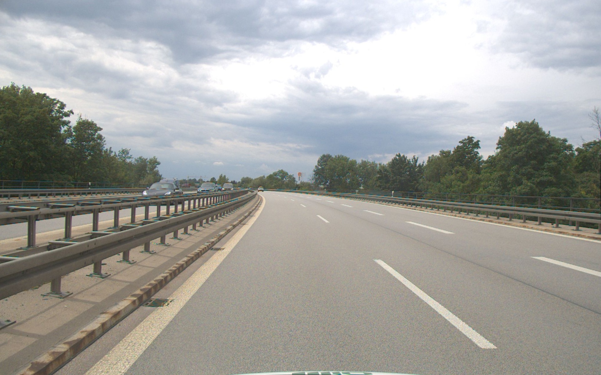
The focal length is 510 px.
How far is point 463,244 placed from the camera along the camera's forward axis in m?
13.3

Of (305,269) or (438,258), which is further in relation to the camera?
(438,258)

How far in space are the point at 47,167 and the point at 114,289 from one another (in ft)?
197

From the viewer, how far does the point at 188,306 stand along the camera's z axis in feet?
20.9

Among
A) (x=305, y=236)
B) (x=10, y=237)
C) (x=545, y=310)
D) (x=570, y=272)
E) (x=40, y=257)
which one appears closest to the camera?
(x=40, y=257)

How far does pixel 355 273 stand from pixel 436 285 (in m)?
1.54

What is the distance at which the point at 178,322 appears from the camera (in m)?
5.60

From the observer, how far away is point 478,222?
21559 mm

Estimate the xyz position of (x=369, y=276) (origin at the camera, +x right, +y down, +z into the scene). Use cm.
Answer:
(109, 148, 852)

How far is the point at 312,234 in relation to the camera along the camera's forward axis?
1605cm

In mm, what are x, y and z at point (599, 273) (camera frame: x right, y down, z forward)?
(5199, 1501, 8941)

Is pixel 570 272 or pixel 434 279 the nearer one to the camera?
pixel 434 279

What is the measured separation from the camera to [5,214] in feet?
22.5

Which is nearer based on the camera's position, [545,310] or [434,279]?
[545,310]

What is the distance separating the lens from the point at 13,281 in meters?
4.34

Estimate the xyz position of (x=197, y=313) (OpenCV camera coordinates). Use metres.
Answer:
(-1.27, 1.45, 5.94)

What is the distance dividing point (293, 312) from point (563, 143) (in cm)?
5196

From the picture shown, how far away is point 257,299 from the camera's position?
6687mm

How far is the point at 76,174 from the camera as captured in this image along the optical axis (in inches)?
2684

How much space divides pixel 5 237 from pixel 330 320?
7369mm

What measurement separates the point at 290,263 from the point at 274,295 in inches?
117

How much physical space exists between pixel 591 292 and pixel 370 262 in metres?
3.97

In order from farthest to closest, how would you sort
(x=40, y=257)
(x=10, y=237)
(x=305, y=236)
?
(x=305, y=236)
(x=10, y=237)
(x=40, y=257)
